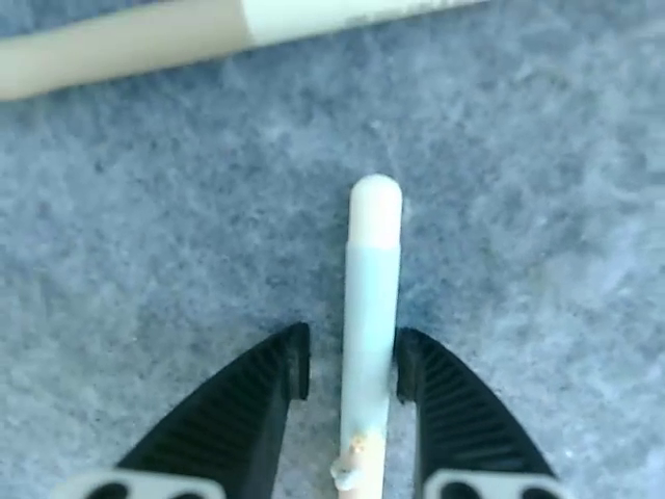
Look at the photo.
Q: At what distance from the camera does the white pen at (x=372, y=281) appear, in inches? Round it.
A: 5 inches.
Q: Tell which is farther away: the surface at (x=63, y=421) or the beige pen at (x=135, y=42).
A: The surface at (x=63, y=421).
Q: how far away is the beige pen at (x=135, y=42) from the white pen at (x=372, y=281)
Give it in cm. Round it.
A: 8 centimeters.
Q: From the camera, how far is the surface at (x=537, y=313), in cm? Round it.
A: 13 centimeters.
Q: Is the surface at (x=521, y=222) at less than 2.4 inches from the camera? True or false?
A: False.
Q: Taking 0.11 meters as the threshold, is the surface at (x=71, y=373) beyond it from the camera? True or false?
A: True.
